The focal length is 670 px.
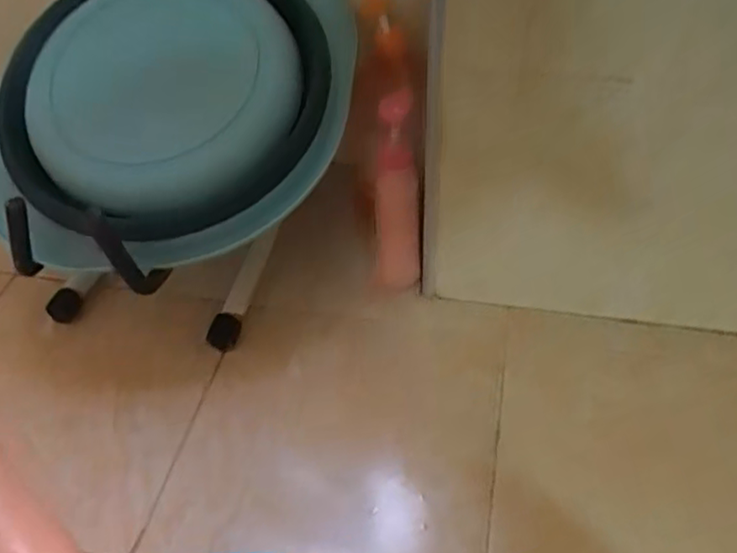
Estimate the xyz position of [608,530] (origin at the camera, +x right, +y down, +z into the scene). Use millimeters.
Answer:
(207, 219, 574)

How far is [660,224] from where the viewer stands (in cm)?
62.3

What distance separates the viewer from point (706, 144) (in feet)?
1.846

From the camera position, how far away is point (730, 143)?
0.561 metres

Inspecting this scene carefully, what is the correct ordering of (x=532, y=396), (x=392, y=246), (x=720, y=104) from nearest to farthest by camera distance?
(x=720, y=104) < (x=532, y=396) < (x=392, y=246)

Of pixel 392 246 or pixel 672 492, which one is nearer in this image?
pixel 672 492

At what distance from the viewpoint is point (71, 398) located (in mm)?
718

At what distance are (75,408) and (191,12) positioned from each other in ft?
1.534

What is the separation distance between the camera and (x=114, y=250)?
61.5 cm

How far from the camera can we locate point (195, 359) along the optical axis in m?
0.725

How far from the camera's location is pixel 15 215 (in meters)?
0.585

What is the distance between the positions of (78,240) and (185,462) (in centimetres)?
23.1

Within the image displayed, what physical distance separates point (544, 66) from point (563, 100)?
0.035 meters

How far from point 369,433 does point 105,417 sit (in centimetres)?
28.2

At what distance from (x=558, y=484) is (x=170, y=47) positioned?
696 millimetres

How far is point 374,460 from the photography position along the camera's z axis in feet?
2.044

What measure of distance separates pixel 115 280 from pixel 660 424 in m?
0.607

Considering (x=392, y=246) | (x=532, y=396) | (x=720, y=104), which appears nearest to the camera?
(x=720, y=104)

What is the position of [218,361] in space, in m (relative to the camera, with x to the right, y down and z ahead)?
(-0.161, 0.092, 0.715)

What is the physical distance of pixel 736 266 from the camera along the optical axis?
651 millimetres

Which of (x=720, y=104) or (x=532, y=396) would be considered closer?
(x=720, y=104)

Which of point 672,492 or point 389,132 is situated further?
point 389,132

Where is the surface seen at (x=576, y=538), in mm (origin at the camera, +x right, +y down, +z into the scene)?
(179, 224, 570)
